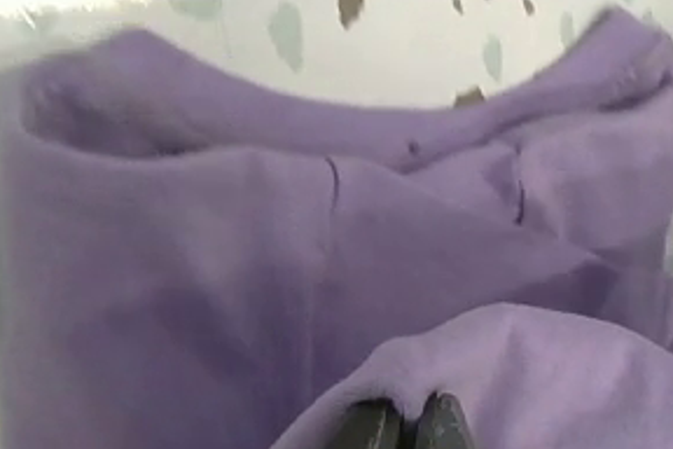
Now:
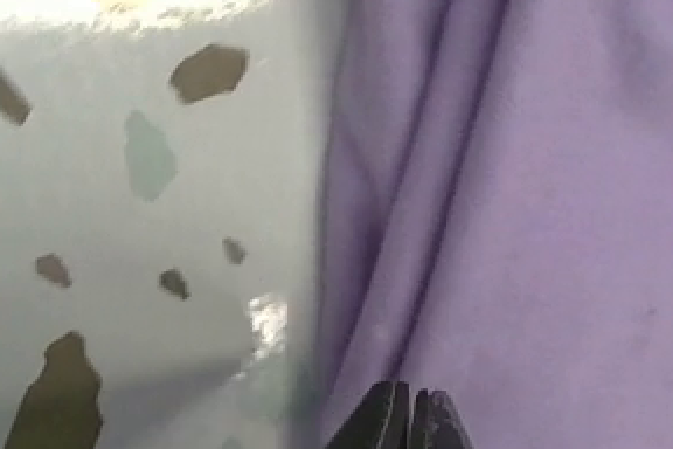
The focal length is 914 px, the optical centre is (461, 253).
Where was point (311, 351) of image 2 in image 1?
[0, 278]
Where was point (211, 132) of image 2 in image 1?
out of view
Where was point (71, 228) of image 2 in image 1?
out of view
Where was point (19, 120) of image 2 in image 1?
out of view
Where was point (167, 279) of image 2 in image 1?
out of view
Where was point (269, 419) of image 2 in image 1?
out of view
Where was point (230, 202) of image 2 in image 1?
out of view
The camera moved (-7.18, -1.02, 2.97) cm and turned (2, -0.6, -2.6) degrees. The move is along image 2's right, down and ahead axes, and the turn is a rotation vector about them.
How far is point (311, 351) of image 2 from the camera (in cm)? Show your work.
Match in image 1: (0, 278)
Lens distortion: small
With the camera's turn undone = (0, 278) rotated by (-2, 0.6, 2.6) degrees = (10, 289)
Parallax in x = 10 − 311 = -301 px
Pixels from centre = 10 − 461 = -451 px
Depth = (focal length × move right − pixels from centre × move ahead) / parallax = (914 × (-7.18) − (-451) × 2.97) / (-301) = (-6562.52 − (-1339.47)) / (-301) = -5223.05 / (-301) = 17.4 cm
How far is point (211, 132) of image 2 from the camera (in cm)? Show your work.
Match in image 1: out of view, so can't triangulate
Depth ≈ 15.1 cm
